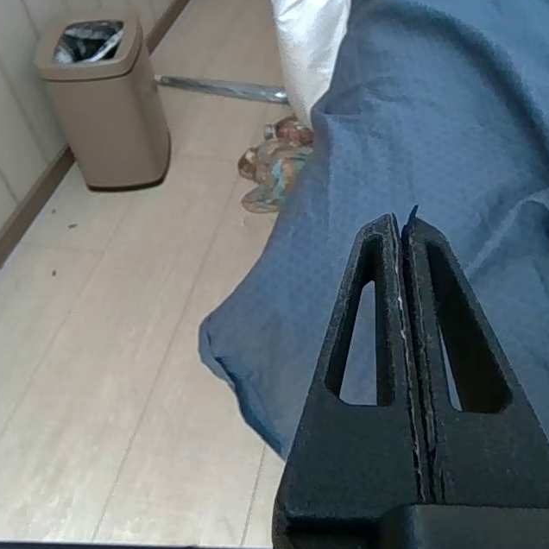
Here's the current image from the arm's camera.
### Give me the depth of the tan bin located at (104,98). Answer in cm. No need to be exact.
100 cm

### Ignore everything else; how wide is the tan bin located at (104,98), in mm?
187 mm

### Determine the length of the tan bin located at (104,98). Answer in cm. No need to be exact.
33 cm

